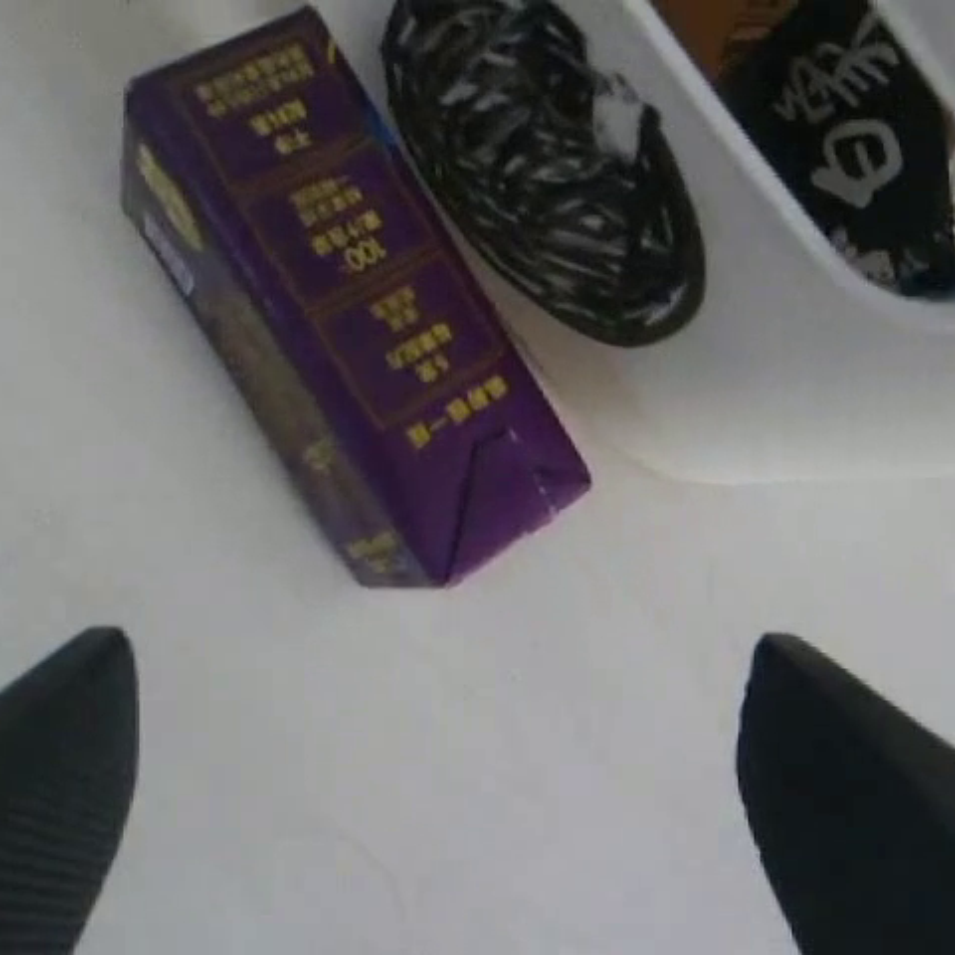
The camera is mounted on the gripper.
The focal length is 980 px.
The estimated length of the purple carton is 9 centimeters.
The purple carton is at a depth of 15 centimeters.
